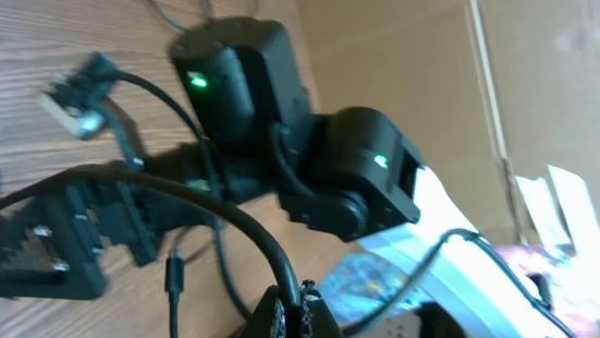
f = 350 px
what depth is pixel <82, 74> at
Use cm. That's 21.8 centimeters.
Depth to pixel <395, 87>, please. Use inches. Roughly 37.0 inches from the viewpoint.
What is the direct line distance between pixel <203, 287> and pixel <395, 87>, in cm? approx 68.6 centimeters
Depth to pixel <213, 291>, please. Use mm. It's 587 millimeters away.
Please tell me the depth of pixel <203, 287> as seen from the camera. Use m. Pixel <203, 287> sits about 0.570 meters away.
